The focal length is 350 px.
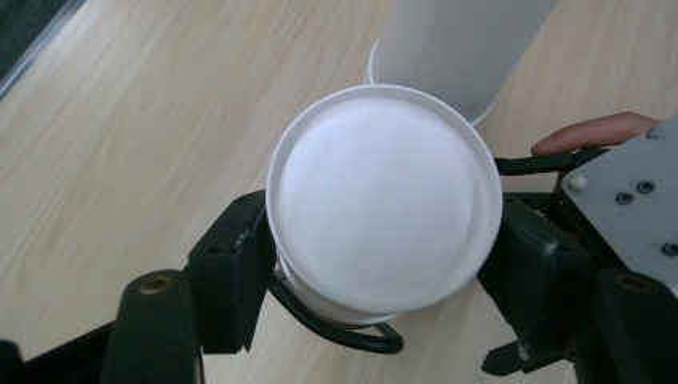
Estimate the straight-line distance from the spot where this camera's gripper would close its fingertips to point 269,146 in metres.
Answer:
0.20

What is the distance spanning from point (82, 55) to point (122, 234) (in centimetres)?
17.2

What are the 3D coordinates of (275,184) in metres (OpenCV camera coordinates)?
(-0.015, -0.002, 0.083)

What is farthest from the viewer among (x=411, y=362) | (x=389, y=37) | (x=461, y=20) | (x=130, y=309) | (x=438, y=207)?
(x=411, y=362)

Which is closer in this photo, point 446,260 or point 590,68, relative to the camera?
point 446,260

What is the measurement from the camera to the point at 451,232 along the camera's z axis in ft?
0.26

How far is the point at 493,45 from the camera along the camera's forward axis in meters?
0.14

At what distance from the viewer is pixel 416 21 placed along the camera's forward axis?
142 mm

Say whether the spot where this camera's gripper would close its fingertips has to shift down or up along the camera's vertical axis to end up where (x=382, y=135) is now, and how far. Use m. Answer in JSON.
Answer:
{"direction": "up", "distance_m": 0.021}

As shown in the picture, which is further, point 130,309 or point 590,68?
point 590,68

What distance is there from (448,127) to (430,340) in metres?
0.22

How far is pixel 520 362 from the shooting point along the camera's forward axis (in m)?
0.19

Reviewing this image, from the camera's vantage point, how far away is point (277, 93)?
1.013 ft

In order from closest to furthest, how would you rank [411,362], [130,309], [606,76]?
[130,309], [411,362], [606,76]

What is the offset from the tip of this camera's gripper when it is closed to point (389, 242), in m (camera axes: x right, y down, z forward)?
(0.002, 0.004, -0.035)

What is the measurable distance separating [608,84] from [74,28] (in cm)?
50.1

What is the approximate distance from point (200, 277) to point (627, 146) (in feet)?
0.48

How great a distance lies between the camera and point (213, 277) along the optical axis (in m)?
0.07

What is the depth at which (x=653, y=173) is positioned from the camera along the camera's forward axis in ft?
0.40

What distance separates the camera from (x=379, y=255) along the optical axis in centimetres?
7.8

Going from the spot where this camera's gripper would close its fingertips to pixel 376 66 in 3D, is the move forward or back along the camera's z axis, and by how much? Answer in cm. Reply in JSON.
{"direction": "forward", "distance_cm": 7.0}

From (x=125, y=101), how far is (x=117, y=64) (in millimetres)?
38

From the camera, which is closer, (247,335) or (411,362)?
(247,335)

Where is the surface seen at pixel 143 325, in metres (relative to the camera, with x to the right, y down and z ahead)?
(-0.032, 0.021, 0.056)

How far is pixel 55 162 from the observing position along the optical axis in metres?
0.29

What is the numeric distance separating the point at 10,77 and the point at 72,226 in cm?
15.4

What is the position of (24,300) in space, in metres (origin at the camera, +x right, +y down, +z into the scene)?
(-0.236, 0.081, 0.259)
